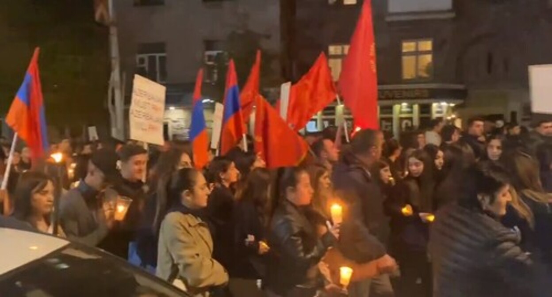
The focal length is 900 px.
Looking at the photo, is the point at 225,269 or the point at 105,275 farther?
the point at 225,269

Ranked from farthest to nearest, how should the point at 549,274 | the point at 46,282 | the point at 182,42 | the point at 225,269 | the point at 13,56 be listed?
the point at 182,42, the point at 13,56, the point at 225,269, the point at 549,274, the point at 46,282

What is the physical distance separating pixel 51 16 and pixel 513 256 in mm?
24061

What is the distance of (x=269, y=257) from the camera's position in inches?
231

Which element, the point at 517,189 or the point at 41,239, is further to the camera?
the point at 517,189

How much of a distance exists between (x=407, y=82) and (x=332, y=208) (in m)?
24.6

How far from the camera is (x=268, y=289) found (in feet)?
19.6

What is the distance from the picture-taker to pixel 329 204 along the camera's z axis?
19.9 ft

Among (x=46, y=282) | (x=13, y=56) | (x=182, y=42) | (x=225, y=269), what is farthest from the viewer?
(x=182, y=42)

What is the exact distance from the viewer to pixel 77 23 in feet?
89.6

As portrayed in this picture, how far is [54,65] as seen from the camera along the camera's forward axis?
86.2 ft

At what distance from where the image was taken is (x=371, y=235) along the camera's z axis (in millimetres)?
6148

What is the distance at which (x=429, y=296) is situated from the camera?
7.60 meters

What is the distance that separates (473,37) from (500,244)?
1010 inches

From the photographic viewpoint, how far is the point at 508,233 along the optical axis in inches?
177

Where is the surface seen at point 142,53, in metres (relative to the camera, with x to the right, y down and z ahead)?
(-4.57, -3.27, 30.75)

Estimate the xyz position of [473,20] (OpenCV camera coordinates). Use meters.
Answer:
(6.43, -4.18, 29.27)

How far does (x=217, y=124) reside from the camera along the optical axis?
35.0 feet

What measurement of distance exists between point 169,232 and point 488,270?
176 cm

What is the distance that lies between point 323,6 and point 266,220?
24.6m

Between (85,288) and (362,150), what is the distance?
3838 mm

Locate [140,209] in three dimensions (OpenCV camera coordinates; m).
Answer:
(-0.88, 0.39, 5.80)
